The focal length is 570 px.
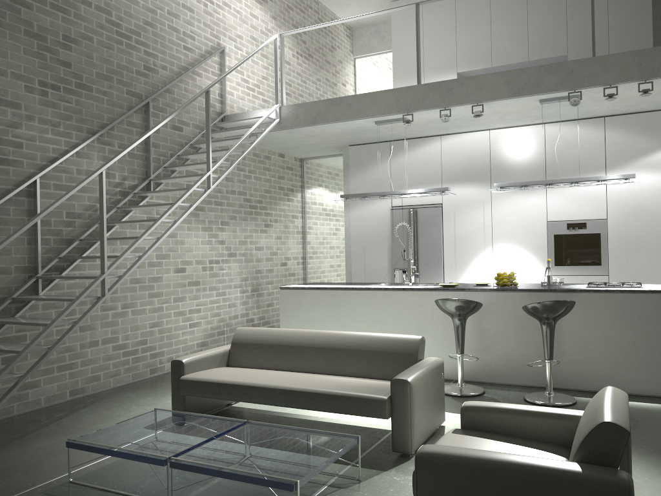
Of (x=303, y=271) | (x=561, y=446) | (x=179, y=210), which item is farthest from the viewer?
(x=303, y=271)

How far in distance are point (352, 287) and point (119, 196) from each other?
276 centimetres

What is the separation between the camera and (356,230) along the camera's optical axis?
8612 mm

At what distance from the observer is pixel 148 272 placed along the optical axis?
6573 millimetres

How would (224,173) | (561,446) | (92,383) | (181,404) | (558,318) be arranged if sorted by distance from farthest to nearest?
(224,173) → (92,383) → (558,318) → (181,404) → (561,446)

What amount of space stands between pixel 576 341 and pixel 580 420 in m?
3.07

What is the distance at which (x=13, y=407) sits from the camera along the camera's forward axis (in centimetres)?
508

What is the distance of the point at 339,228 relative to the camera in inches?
373

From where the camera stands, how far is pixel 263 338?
5.11 metres

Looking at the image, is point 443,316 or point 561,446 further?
point 443,316

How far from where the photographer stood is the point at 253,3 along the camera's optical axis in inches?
339

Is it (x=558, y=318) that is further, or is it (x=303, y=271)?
(x=303, y=271)

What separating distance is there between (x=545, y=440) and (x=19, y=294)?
4522 millimetres

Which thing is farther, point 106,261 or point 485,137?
point 485,137

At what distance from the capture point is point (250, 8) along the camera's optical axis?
853 cm

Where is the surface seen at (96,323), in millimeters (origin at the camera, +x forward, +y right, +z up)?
(5904, -2413, -782)

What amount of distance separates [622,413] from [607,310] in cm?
330

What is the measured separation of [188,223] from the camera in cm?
719

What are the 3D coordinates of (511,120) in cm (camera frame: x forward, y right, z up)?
(724, 229, 161)

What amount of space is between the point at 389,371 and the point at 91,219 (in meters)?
3.47

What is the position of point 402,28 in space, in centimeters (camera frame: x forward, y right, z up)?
(1051, 132, 402)

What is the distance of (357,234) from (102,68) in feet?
13.7

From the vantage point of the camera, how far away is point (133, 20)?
645 centimetres
